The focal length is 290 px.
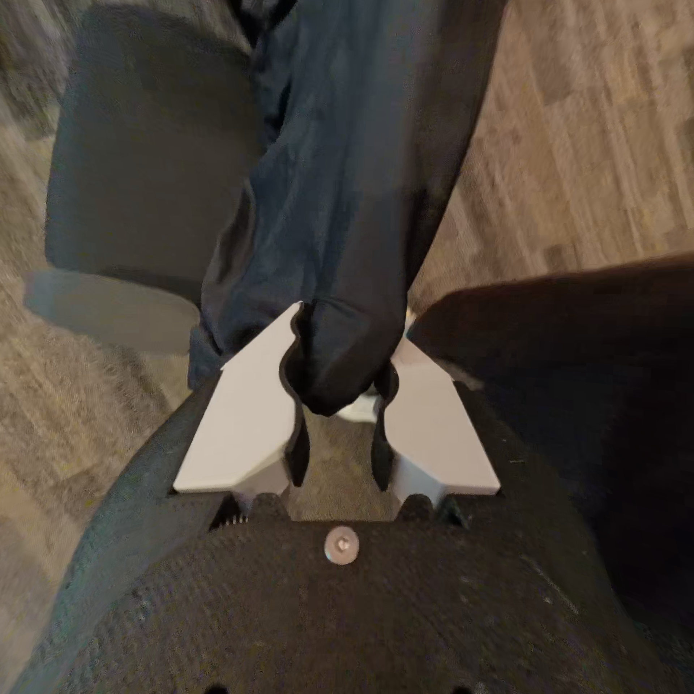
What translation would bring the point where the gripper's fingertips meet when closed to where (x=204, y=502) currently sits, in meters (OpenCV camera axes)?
(-0.029, 0.047, -0.092)

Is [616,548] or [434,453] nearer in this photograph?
[434,453]

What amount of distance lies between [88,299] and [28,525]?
4.010ft

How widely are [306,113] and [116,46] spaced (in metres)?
0.573

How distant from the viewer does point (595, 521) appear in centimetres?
16.3

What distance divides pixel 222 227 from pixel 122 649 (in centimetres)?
54.6

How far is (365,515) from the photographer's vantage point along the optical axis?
1.211 metres

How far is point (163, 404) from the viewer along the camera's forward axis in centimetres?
105.2

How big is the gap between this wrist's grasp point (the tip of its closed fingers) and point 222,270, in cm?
15.6

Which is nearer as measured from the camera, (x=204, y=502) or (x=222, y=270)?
(x=204, y=502)

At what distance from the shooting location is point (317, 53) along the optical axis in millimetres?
177

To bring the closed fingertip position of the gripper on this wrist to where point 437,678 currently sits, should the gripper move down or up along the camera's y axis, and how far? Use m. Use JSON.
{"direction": "down", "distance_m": 0.057}

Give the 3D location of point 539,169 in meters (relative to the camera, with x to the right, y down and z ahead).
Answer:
(0.763, -0.702, 1.153)

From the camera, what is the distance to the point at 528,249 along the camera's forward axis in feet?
3.892

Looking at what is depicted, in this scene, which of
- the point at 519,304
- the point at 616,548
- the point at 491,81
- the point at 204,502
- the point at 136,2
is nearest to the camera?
the point at 204,502

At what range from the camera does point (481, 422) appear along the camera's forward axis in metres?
0.079

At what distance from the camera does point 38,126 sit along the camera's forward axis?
901mm

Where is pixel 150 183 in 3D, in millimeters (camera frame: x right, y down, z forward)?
(-326, -272, 484)

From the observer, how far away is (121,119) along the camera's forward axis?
0.476 metres

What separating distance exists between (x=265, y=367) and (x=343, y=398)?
0.031m

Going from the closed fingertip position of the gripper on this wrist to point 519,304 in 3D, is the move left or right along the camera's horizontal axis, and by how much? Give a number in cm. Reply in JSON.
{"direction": "right", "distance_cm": 16.3}

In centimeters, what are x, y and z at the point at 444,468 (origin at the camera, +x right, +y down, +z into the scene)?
(2.2, 2.8, 6.7)

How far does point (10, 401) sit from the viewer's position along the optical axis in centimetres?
98.0

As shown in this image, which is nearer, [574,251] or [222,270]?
[222,270]

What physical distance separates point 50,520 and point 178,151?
53.24 inches

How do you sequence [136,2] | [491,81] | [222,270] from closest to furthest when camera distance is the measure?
[222,270] < [136,2] < [491,81]

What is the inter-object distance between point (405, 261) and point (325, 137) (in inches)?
3.72
